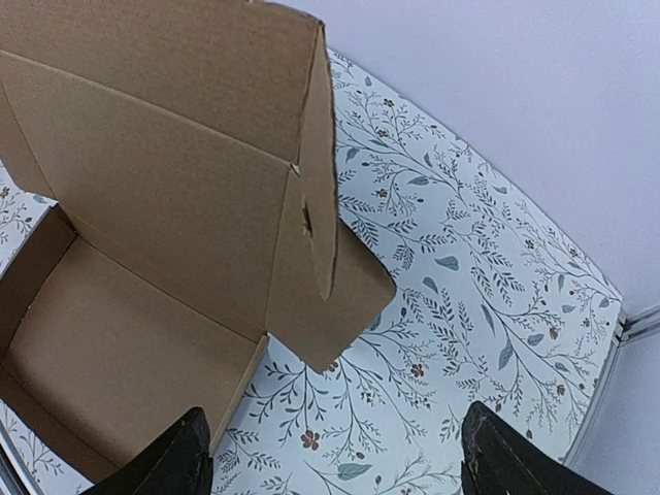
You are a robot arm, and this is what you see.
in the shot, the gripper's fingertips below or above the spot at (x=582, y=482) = above
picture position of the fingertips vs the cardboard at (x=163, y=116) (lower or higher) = lower
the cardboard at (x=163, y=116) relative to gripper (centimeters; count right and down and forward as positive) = -7.1, -8.2, 7.7
